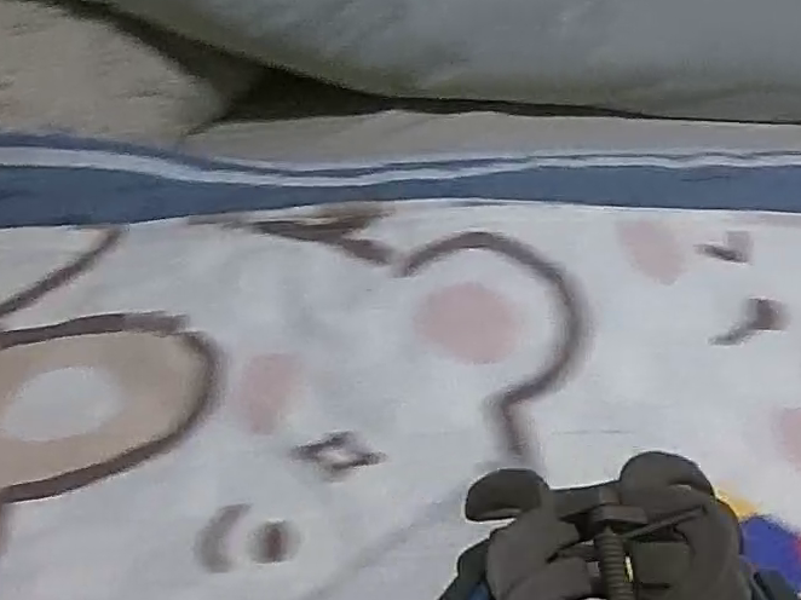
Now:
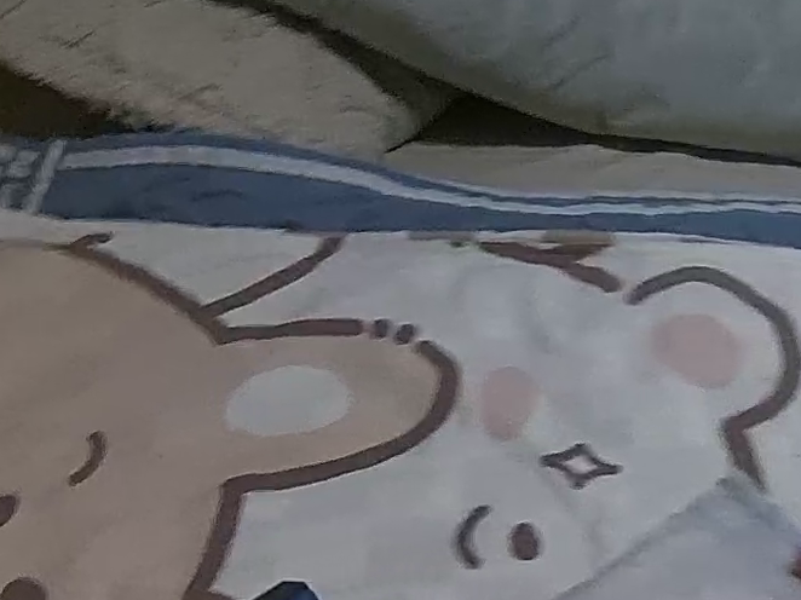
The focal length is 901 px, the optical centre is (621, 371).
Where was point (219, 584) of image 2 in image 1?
out of view
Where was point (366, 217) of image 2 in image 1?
[151, 205]
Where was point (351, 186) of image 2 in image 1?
[138, 175]
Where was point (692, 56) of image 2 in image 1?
[496, 8]
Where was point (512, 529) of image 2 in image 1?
[264, 528]
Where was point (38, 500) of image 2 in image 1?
out of view
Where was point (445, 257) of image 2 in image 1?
[217, 241]
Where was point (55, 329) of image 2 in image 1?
out of view
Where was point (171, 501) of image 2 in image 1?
out of view
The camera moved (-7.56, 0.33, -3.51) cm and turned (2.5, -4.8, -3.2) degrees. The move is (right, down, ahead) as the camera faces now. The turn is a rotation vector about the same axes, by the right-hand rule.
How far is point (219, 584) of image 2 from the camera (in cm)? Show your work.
Match in image 1: out of view, so can't triangulate
Depth ~ 35.6 cm
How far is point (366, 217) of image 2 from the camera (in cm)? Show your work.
Match in image 1: (151, 205)
Lens distortion: too large to triangulate
Depth ~ 54.0 cm
